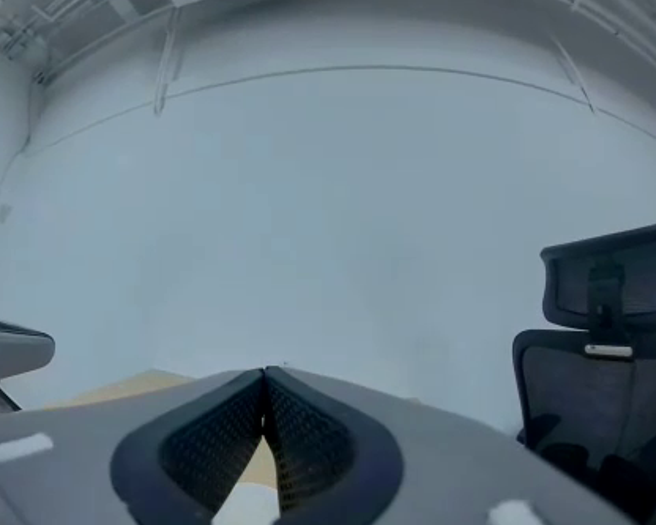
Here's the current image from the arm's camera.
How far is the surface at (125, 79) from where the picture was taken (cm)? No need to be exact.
110
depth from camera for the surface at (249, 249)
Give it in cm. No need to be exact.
85
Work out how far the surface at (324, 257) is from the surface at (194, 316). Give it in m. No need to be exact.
0.54
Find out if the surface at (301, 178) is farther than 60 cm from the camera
yes
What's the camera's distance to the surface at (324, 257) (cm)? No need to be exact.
84
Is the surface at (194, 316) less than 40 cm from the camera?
no
